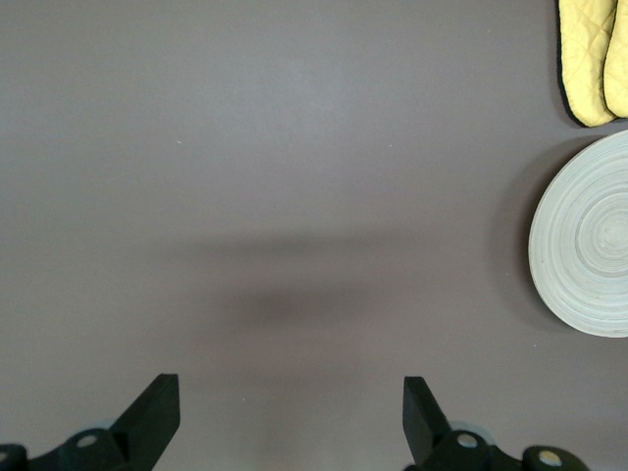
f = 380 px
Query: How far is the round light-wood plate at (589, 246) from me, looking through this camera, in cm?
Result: 54.3 cm
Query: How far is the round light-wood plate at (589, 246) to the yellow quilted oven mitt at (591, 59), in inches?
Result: 9.9 in
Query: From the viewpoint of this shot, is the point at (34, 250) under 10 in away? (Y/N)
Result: N
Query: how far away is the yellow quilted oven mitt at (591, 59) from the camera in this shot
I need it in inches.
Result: 19.2 in
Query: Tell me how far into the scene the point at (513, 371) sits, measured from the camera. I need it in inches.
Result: 23.4 in
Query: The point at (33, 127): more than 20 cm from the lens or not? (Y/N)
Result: Y
